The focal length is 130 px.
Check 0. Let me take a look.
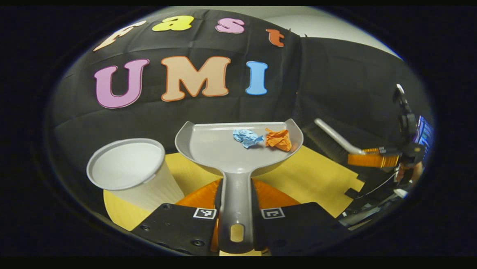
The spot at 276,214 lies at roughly 0.067 metres from the camera.
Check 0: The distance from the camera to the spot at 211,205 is 0.087 metres.
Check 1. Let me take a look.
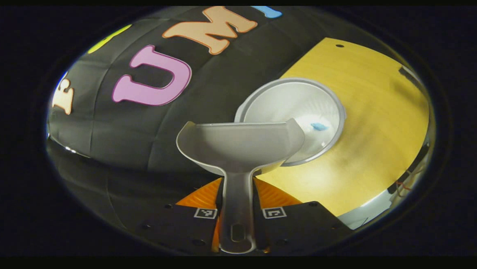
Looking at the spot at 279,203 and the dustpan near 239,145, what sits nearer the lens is the spot at 279,203.
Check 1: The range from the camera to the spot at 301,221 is 0.055 metres.
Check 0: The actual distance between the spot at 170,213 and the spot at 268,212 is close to 0.065 metres.
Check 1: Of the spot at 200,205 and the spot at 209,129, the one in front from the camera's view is the spot at 200,205.
